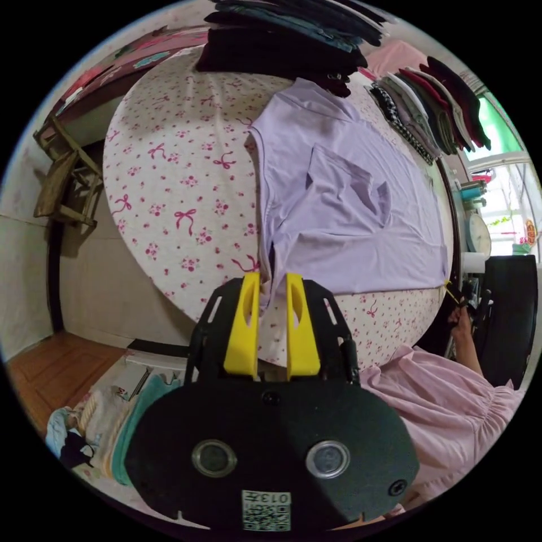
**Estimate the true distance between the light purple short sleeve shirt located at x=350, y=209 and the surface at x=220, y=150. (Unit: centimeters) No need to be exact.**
Close to 23 centimeters.

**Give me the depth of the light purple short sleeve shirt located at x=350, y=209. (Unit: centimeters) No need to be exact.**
Roughly 24 centimeters.

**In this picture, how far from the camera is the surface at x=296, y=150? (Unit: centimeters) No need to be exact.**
The surface at x=296, y=150 sits about 21 centimeters away.

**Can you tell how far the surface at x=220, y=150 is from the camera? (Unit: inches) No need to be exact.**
Somewhere near 7 inches.

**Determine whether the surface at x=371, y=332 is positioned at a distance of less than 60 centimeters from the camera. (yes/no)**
yes

